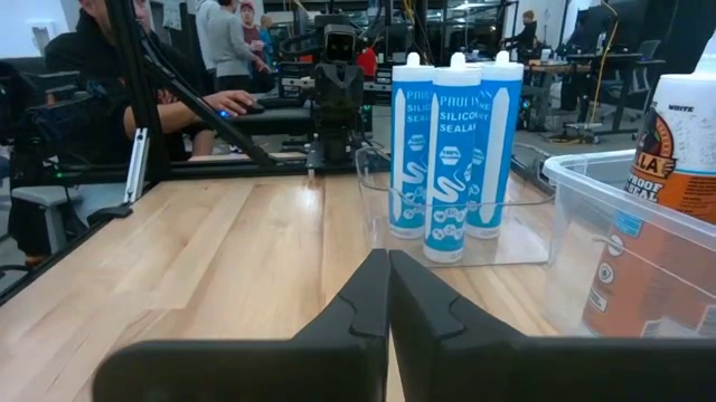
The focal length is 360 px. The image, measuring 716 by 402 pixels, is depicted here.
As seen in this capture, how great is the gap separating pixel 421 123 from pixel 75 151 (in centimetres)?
74.1

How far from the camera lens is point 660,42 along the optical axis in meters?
4.141

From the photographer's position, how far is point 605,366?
3.6 cm

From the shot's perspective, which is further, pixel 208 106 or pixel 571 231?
pixel 208 106

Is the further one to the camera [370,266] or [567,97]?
[567,97]

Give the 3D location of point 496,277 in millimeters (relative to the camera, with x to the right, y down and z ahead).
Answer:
(159, 82, 407)

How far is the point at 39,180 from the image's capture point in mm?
732

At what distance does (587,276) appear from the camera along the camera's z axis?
0.963 feet

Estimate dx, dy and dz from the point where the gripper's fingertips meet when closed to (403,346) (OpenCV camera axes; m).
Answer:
(0.001, 0.015, -0.023)

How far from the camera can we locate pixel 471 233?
486 millimetres

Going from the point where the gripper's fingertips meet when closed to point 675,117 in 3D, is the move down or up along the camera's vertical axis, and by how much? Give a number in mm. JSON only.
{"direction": "up", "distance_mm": 72}

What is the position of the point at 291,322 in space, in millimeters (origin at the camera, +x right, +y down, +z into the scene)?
(-61, 112, 346)

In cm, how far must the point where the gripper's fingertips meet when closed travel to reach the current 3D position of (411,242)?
37.8

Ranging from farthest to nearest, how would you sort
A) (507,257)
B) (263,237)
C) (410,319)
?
1. (263,237)
2. (507,257)
3. (410,319)

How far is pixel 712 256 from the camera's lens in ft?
0.616

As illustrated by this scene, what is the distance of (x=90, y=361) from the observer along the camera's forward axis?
1.008 feet

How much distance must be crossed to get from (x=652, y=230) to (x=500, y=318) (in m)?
0.164

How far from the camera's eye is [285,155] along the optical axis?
85.8 cm

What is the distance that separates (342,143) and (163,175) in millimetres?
370

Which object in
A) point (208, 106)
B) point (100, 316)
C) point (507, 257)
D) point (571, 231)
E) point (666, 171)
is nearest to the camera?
point (666, 171)

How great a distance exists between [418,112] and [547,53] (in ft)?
18.628

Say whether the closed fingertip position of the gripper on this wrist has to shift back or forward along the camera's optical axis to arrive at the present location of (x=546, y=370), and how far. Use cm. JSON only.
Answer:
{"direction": "back", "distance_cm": 7.3}

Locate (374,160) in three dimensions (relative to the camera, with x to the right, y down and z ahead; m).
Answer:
(0.040, -0.092, 0.757)

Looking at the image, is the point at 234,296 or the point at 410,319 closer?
the point at 410,319

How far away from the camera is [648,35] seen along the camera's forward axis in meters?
4.167

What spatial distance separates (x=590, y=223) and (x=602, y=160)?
7.9 centimetres

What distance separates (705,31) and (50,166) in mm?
5632
